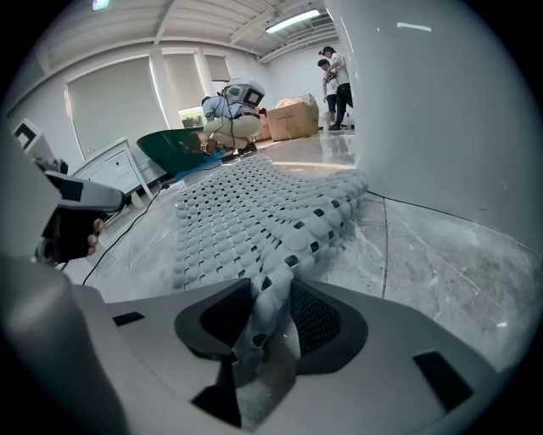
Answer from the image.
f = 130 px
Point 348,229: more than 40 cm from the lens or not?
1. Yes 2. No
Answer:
2
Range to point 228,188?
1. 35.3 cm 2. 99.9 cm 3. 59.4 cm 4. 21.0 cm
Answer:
1
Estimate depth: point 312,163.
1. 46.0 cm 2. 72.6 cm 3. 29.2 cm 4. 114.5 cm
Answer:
1
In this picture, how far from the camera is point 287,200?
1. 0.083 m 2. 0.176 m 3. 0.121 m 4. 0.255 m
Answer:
4
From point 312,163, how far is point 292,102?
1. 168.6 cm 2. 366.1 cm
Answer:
1
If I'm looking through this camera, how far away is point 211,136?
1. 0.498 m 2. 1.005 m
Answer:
2
